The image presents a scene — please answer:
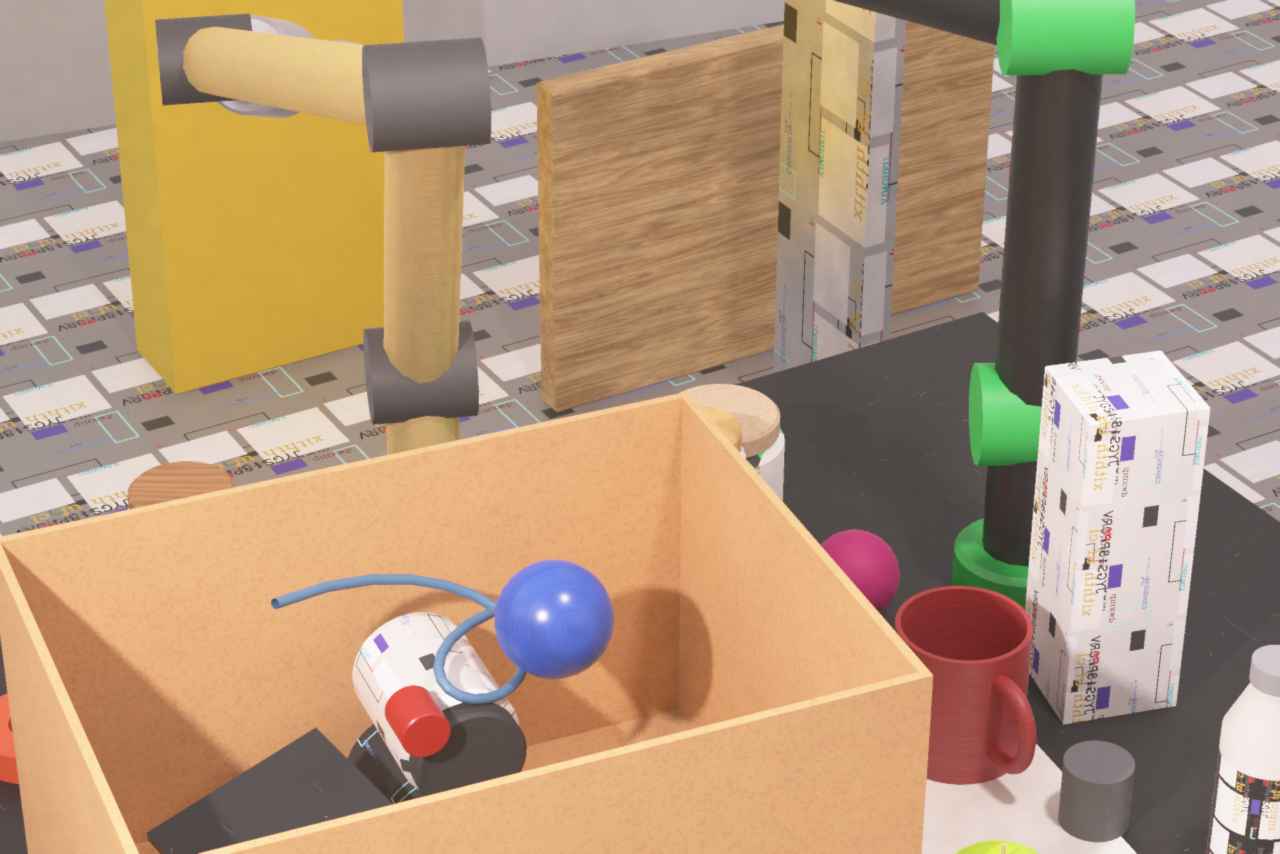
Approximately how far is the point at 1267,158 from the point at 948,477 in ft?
7.932

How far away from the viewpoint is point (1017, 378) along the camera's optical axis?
1846 mm

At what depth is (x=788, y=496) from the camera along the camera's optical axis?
2.047 metres

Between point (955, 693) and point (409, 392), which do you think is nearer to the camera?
point (955, 693)

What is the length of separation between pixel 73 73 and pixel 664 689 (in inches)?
108.83

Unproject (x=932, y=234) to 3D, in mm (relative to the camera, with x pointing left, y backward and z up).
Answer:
(-376, -3909, 248)

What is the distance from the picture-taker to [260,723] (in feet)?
5.622

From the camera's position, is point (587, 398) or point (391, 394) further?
point (587, 398)

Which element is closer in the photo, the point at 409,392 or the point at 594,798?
the point at 594,798

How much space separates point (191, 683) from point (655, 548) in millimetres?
280

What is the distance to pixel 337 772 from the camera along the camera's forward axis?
1593 millimetres

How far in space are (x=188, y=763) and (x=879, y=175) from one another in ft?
5.492

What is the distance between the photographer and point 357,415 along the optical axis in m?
3.720

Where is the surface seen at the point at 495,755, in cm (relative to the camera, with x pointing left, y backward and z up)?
(7.7, -161.2, -17.4)

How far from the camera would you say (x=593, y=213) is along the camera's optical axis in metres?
3.612

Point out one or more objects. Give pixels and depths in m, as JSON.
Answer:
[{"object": "cylinder", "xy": [417, 721], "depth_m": 1.565}]

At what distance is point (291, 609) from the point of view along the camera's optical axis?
1684mm

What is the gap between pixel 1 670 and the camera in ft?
6.139
